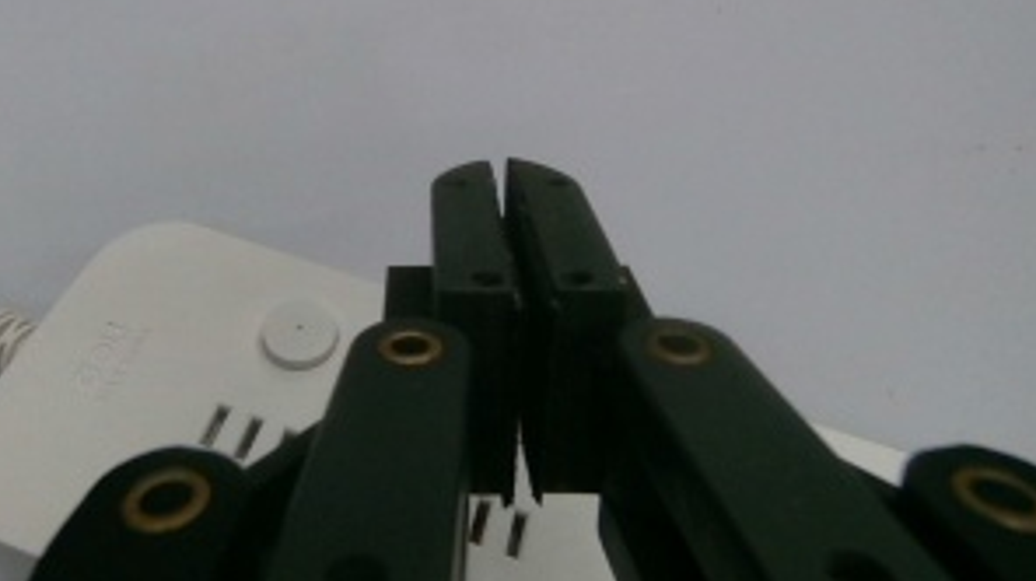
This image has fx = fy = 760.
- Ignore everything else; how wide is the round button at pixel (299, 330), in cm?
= 1.4
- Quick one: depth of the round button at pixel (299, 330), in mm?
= 144
